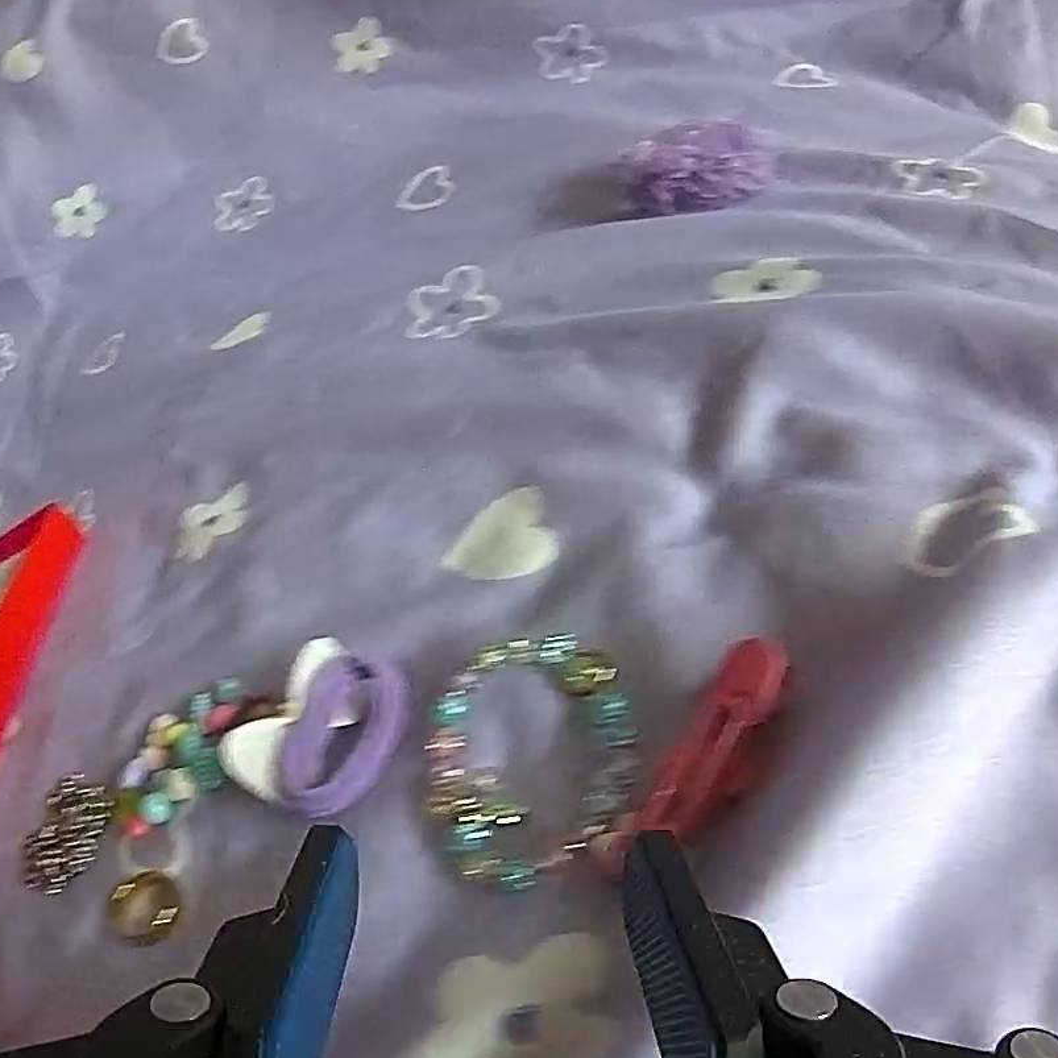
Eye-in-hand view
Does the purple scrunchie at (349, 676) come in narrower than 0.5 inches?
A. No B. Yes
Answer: A. No
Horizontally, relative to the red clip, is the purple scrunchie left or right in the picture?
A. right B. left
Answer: B. left
